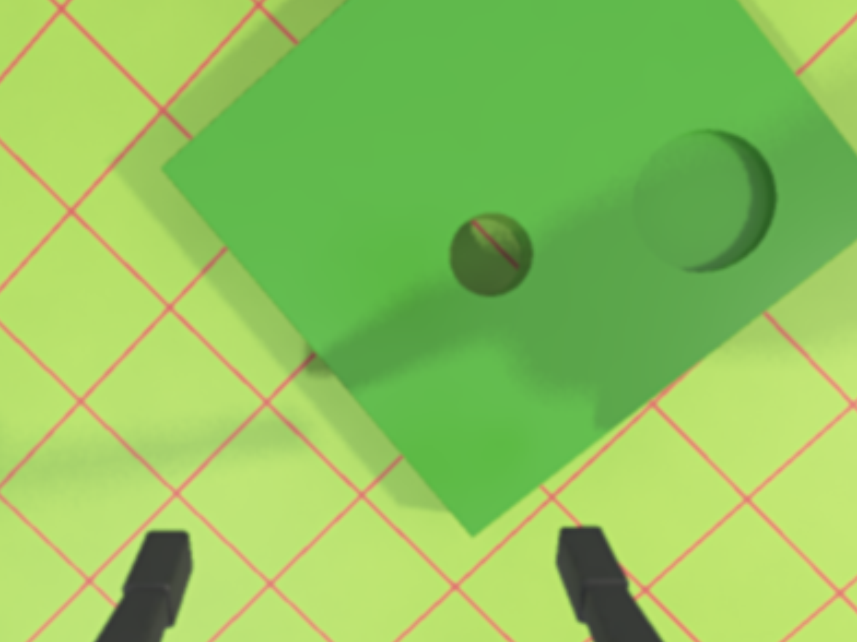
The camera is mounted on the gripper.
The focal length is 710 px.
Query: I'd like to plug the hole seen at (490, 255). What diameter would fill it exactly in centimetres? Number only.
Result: 2.3
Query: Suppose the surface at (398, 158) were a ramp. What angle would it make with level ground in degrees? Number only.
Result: 0
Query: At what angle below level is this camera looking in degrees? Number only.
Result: 86
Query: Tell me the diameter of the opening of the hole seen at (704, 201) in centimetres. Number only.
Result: 3.9
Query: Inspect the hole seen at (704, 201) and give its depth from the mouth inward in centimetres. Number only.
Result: 0.5
